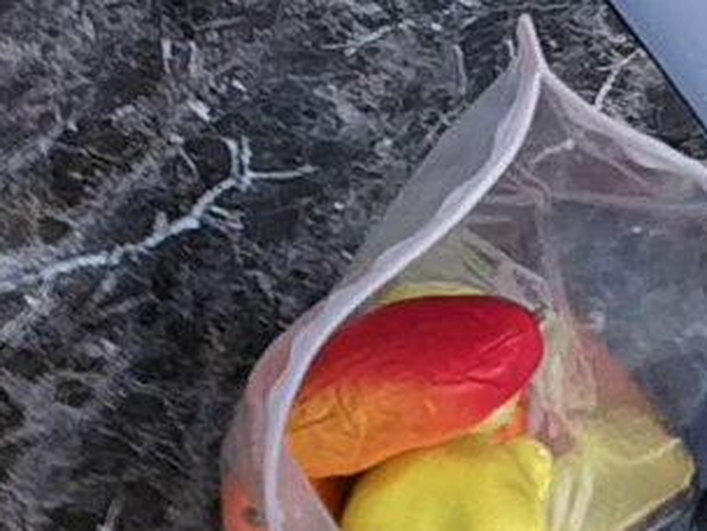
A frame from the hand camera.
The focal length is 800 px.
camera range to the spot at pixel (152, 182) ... 43.2 centimetres
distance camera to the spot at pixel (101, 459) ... 37.5 centimetres
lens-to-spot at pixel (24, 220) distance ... 39.5 centimetres
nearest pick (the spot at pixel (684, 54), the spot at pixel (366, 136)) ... The spot at pixel (366, 136)
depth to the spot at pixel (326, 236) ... 46.9 centimetres
